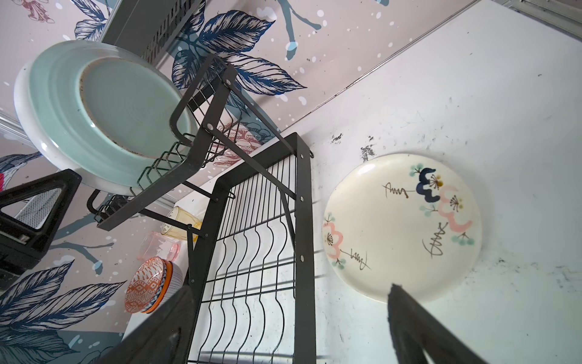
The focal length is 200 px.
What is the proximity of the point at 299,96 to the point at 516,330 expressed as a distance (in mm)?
558

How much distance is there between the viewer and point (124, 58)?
0.913ft

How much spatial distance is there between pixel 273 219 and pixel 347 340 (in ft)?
0.742

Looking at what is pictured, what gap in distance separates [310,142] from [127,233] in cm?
78.3

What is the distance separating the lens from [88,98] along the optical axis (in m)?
0.229

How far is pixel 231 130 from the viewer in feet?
2.218

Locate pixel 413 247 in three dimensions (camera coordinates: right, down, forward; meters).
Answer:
(0.156, 0.082, 0.258)

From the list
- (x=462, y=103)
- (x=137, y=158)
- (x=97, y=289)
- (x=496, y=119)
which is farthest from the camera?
(x=97, y=289)

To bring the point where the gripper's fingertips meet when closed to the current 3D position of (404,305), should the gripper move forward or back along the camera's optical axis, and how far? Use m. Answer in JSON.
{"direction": "back", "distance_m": 0.018}

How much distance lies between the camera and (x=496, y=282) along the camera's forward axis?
204 millimetres

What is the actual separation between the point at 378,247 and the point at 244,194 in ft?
1.169

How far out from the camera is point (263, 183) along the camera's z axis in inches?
20.09

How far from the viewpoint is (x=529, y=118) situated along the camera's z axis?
0.252 meters

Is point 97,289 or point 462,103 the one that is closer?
point 462,103

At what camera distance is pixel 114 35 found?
42.7 centimetres

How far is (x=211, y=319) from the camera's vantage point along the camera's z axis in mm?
394

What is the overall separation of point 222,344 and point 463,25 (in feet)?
2.308

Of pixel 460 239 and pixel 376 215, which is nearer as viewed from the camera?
pixel 460 239

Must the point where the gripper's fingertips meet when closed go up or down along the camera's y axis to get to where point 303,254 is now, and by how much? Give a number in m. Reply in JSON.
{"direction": "down", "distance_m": 0.053}

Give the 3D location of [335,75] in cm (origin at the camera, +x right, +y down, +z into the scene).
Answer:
(11.9, -25.5, 53.7)

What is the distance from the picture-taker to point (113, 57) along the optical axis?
26.5 cm

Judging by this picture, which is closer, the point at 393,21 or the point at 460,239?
the point at 460,239

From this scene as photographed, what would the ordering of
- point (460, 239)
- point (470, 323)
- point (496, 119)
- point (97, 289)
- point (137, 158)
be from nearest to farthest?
point (470, 323)
point (460, 239)
point (137, 158)
point (496, 119)
point (97, 289)

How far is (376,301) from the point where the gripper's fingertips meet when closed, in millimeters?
199

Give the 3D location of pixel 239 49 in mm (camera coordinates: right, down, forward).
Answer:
(-125, -298, 503)

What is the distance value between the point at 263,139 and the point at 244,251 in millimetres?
375

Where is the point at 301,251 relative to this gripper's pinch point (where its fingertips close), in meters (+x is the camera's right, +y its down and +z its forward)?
(0.018, 0.048, 0.203)
